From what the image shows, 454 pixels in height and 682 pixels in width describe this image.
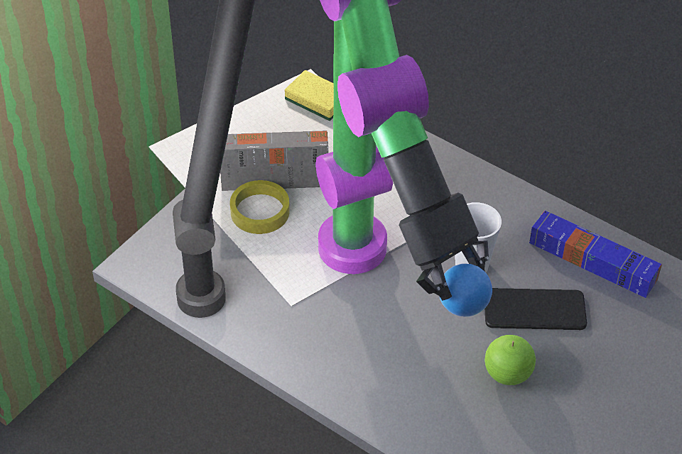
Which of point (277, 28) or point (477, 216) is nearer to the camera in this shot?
point (477, 216)

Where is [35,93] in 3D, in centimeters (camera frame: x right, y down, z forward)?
(-52.0, -22.8, 240.7)

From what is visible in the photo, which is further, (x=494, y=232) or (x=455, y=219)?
(x=494, y=232)

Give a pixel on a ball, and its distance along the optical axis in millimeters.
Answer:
[467,290], 1734 millimeters

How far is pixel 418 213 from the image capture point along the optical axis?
1.731m

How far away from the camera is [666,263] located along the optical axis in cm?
217.1

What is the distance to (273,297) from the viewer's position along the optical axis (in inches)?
83.45

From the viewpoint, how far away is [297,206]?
2240mm

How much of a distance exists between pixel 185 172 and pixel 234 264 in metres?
0.213

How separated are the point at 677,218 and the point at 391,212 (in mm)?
1190

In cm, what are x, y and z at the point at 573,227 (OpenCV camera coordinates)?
(35.7, 0.1, 216.7)

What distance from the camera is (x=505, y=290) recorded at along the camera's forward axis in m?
2.122

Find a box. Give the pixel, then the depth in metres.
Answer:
(595, 253), 2.132 metres

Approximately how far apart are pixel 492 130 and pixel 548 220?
1.237m

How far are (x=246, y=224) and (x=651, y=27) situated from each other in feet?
5.956

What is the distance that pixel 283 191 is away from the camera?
2229 millimetres

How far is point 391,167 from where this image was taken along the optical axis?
1739 millimetres

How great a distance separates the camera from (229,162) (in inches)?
87.15

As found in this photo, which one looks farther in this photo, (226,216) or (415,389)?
(226,216)
